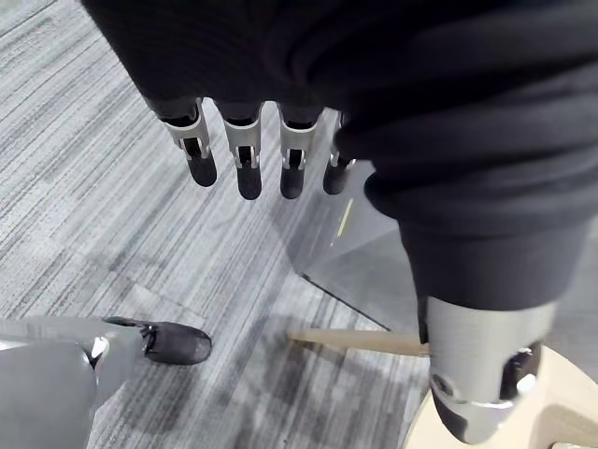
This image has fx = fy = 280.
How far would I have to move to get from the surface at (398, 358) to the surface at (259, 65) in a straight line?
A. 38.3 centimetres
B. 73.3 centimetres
B.
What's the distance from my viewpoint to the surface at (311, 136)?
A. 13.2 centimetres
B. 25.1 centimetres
A.
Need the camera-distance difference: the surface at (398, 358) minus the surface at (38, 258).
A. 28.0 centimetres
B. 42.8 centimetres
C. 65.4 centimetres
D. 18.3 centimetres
D.
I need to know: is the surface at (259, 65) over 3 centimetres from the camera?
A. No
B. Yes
B.
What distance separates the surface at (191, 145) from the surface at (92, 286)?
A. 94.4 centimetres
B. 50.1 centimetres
B.
